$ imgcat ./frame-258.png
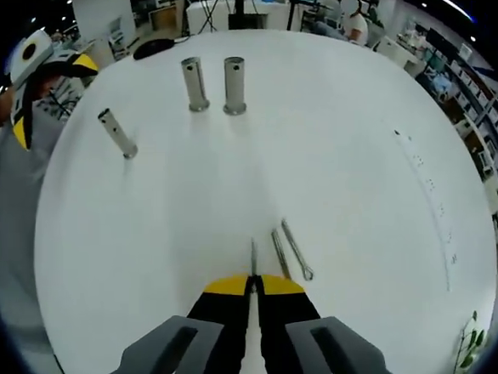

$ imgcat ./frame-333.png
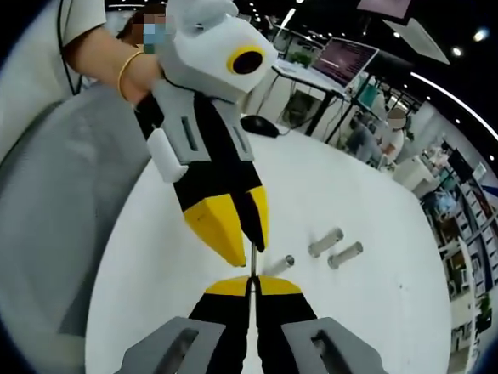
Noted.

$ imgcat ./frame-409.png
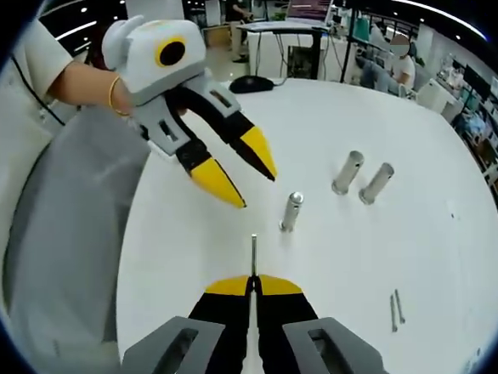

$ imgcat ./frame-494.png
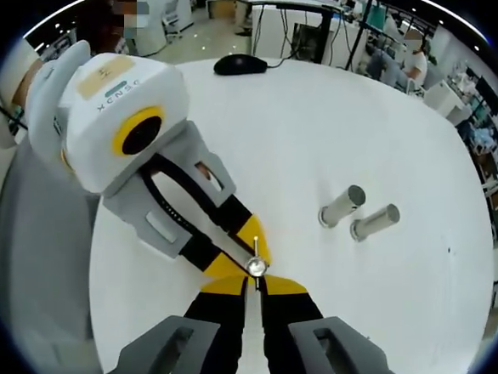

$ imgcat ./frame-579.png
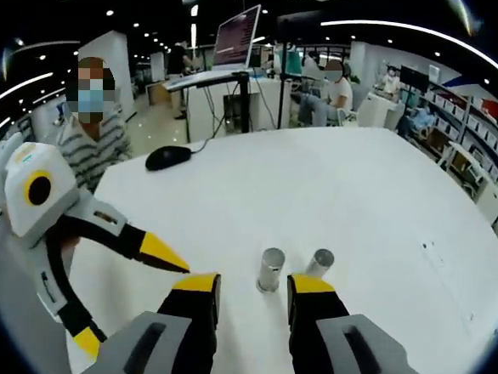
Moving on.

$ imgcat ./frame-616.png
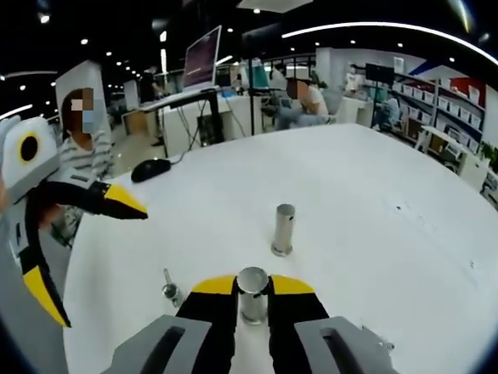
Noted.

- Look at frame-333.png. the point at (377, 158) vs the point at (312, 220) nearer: the point at (312, 220)
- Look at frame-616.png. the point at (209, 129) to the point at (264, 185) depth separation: 194 cm
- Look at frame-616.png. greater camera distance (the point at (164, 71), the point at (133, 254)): the point at (164, 71)
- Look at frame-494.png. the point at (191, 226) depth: 12 cm
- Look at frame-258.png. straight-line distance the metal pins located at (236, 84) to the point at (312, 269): 18 cm
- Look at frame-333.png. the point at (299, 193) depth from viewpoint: 35 cm
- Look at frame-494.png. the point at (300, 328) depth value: 5 cm
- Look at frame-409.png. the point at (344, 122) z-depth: 32 cm
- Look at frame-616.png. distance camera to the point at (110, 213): 13 cm
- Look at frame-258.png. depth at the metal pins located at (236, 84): 16 cm
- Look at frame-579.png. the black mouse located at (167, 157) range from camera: 36 cm
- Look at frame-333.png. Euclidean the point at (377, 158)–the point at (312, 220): 199 cm
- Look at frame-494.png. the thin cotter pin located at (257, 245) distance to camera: 13 cm
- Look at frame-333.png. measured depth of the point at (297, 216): 31 cm
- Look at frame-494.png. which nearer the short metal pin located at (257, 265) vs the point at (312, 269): the short metal pin located at (257, 265)
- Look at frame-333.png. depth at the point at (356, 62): 45 cm
